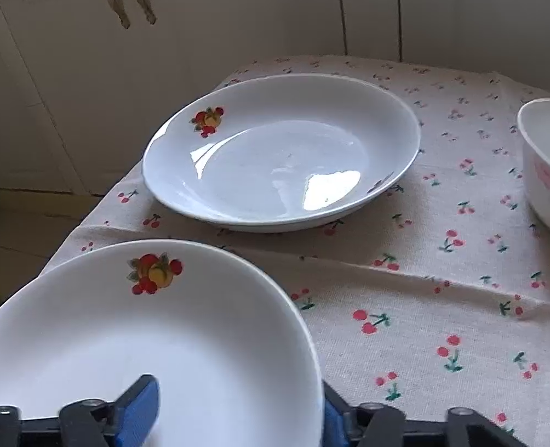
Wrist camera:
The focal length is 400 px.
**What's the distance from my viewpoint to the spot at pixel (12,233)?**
Around 1.258 meters.

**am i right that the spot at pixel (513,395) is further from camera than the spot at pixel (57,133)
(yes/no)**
no

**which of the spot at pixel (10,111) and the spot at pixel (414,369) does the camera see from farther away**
The spot at pixel (10,111), by depth.

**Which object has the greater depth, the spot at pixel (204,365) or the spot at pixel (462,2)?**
That's the spot at pixel (462,2).

